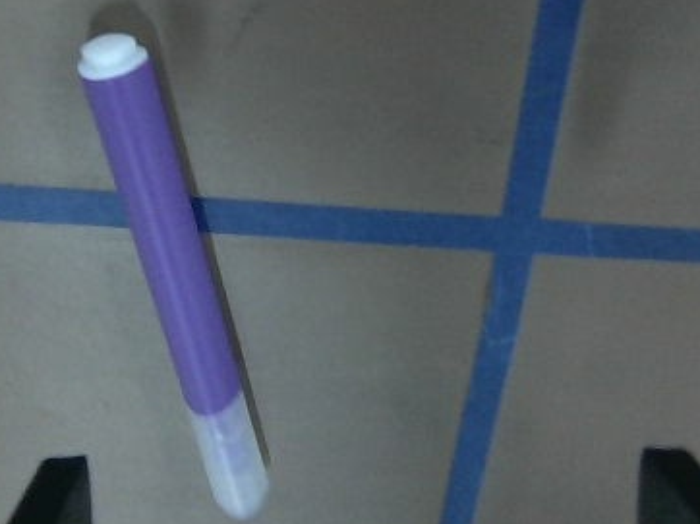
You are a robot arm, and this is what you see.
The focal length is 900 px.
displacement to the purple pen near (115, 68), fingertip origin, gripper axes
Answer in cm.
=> 5.0 to the left, then 7.1 up, then 4.0 forward
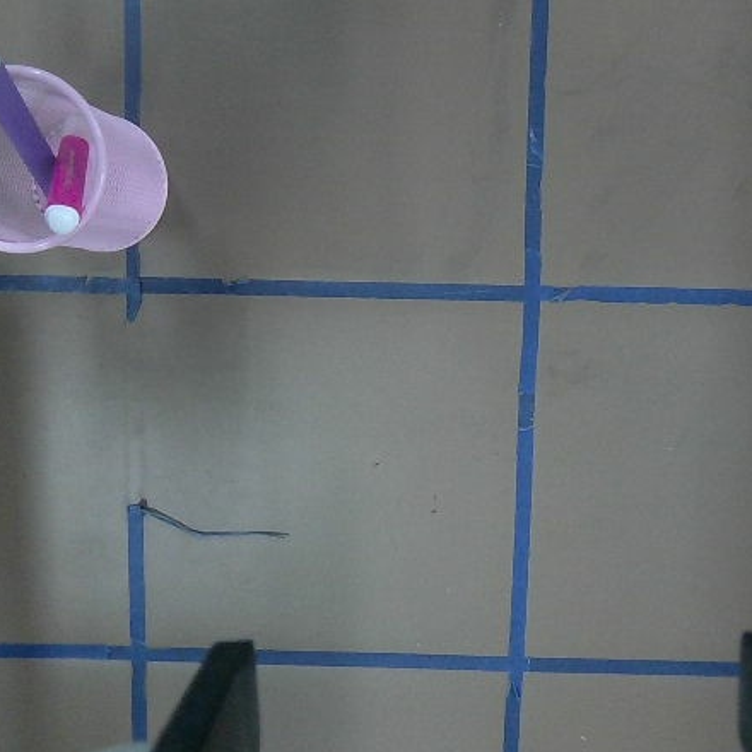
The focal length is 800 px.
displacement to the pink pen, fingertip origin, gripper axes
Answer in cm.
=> 19.7 to the left, then 13.5 up, then 26.1 forward
